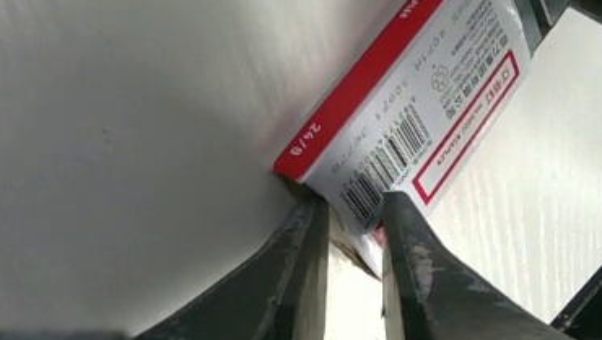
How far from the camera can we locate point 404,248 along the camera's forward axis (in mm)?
107

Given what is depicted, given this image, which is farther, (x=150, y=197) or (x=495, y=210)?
(x=495, y=210)

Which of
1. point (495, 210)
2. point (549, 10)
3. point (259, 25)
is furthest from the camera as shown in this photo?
point (495, 210)

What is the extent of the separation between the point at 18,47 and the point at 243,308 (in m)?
0.052

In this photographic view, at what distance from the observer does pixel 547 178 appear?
219 mm

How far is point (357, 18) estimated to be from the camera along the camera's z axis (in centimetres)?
14.7

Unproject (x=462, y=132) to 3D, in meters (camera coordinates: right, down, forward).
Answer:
(0.038, -0.009, 0.162)

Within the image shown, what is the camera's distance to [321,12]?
14.0 cm

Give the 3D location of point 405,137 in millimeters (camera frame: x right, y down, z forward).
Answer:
(23, -7, 150)

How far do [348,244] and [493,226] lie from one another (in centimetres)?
6.8

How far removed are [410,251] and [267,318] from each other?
0.031 m

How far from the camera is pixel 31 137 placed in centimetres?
11.1

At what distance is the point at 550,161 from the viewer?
8.55 inches

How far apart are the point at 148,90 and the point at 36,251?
3.1cm

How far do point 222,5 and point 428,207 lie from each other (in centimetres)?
6.8

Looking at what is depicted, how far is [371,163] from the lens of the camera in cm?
14.7

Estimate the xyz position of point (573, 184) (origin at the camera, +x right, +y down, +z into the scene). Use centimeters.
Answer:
(9.2, 0.5, 23.1)

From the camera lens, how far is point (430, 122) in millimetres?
154

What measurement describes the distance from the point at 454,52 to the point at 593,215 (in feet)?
0.414

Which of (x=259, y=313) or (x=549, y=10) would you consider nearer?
(x=259, y=313)

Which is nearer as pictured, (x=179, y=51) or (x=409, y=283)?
(x=409, y=283)

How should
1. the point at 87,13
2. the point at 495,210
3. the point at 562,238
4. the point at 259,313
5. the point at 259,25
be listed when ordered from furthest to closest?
the point at 562,238, the point at 495,210, the point at 259,25, the point at 87,13, the point at 259,313

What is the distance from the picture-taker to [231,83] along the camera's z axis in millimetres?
132
